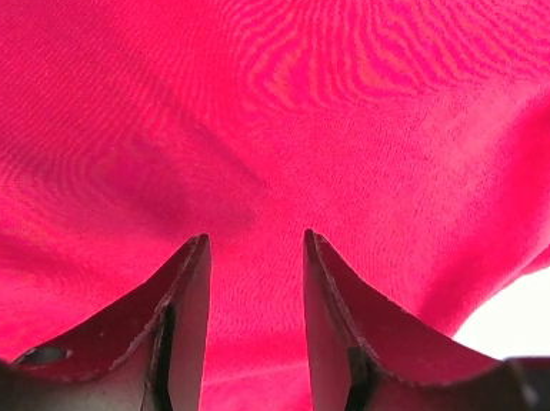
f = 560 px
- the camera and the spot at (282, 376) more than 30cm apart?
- no
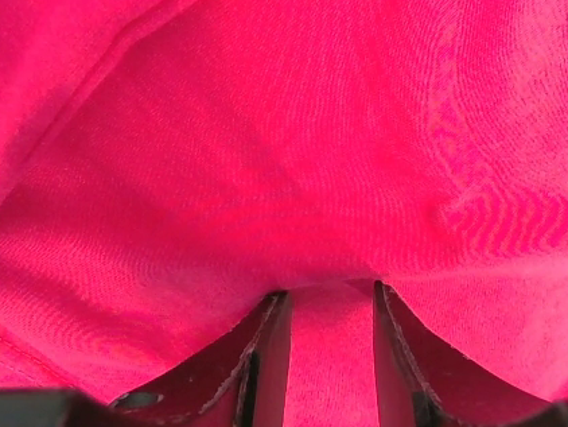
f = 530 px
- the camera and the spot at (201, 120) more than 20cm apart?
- no
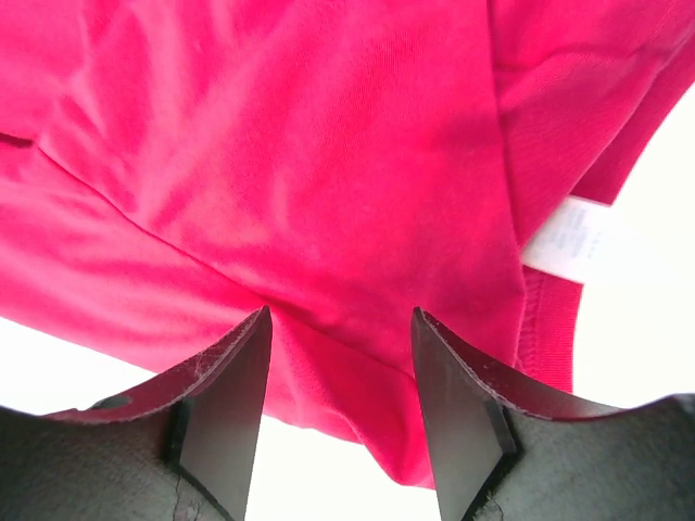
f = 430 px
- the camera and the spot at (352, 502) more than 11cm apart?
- yes
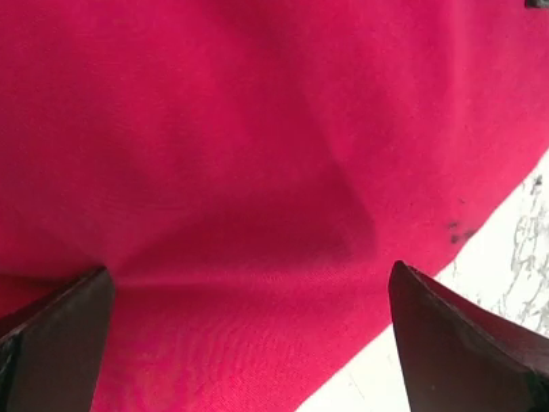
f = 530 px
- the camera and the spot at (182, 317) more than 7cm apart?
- yes
